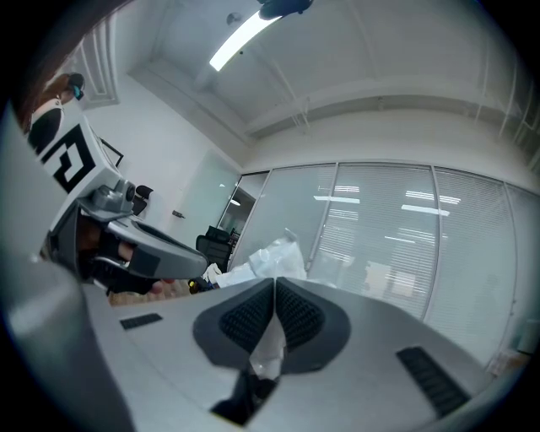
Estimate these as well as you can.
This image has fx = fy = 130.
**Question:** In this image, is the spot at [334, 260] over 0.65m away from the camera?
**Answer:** yes

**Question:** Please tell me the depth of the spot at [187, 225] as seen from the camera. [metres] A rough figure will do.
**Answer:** 2.07m

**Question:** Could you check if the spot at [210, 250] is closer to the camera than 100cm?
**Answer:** no

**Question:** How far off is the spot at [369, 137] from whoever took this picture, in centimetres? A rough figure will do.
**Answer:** 125cm

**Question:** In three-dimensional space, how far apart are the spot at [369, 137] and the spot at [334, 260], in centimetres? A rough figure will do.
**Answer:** 158cm

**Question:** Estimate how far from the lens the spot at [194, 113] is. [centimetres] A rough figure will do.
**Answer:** 185cm

